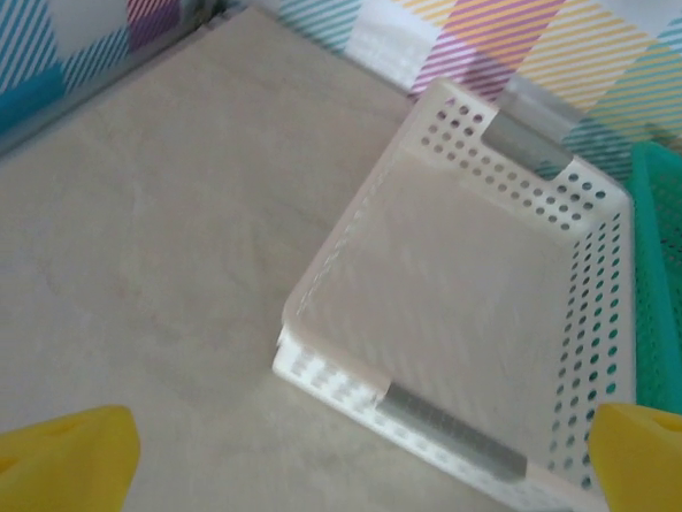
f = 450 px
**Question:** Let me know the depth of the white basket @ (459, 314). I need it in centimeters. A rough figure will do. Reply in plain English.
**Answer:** Its depth is about 36 centimeters.

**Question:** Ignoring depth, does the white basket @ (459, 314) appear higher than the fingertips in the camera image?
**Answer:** Yes.

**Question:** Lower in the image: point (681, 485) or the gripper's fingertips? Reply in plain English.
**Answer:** Point (681, 485) is lower in the image.

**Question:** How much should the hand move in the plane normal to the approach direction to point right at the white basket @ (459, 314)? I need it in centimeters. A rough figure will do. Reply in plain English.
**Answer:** You'd move 8 centimeters to the right and 13 centimeters down.

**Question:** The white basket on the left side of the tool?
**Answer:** No

